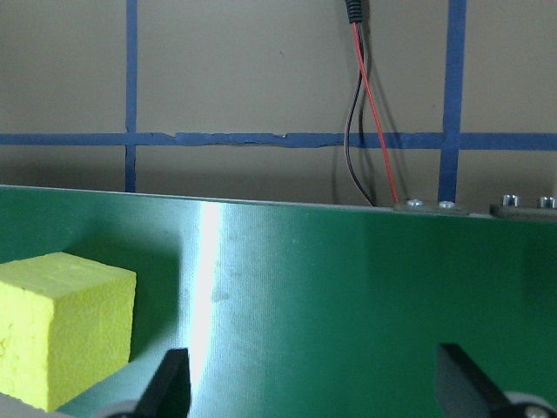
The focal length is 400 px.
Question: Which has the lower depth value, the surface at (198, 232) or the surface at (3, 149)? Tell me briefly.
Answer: Should be the surface at (198, 232).

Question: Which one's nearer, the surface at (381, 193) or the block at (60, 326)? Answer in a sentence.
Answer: The block at (60, 326) sits closer.

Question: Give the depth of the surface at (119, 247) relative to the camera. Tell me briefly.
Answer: Maybe 250 mm.

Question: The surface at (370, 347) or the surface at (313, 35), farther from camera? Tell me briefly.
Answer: Probably the surface at (313, 35).

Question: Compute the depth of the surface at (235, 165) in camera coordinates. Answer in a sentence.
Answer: It's 295 mm away.

